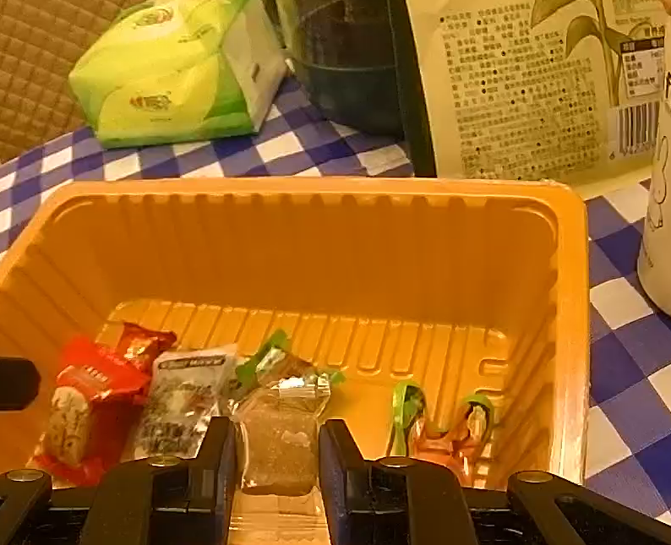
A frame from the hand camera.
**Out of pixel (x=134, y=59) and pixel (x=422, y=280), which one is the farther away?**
Pixel (x=134, y=59).

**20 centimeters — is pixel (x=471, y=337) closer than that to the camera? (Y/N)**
N

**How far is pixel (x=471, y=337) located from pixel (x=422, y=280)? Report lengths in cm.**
Around 3.5 centimeters, point to point.

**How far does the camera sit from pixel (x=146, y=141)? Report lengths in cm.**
Looks like 44.6 centimeters.

